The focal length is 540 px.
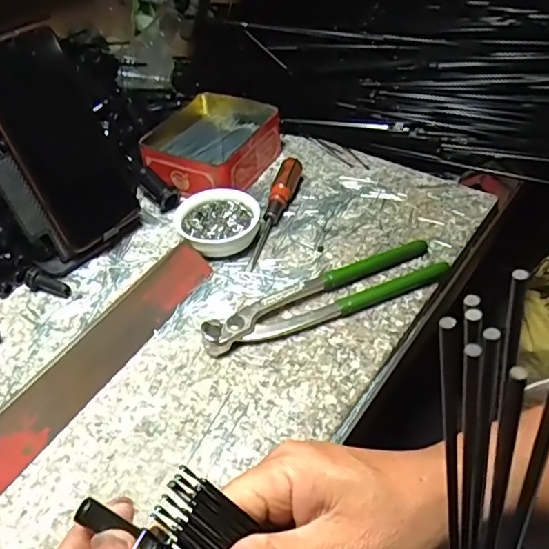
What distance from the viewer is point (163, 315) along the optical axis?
0.418 meters

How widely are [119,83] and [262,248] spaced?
0.352 metres

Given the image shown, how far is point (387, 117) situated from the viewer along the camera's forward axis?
0.585 m

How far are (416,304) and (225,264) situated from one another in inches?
6.31

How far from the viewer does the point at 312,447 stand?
0.242 meters

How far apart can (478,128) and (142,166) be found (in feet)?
1.116

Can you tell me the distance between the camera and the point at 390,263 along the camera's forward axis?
1.467ft

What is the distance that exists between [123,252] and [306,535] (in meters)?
0.320

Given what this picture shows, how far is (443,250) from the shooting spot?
462mm

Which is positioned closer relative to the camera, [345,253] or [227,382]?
[227,382]

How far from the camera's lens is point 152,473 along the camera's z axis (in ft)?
1.077

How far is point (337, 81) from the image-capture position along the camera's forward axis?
1.974 feet

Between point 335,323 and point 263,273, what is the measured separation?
0.257ft

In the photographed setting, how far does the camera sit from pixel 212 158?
54.8 cm

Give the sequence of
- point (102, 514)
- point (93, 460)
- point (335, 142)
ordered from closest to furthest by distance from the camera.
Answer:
point (102, 514) → point (93, 460) → point (335, 142)

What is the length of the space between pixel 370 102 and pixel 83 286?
35.7 centimetres

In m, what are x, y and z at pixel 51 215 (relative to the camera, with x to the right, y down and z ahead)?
(-0.181, -0.048, 0.438)

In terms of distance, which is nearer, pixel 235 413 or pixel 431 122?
pixel 235 413

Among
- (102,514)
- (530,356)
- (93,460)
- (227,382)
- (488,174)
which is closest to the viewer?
(102,514)

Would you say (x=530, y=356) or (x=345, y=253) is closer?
(x=345, y=253)

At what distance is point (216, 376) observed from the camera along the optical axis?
0.378 m

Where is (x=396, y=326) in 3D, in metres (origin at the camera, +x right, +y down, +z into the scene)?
(0.091, 0.039, 0.403)

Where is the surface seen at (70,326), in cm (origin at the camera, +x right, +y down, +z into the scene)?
(-15.9, 4.1, 42.1)
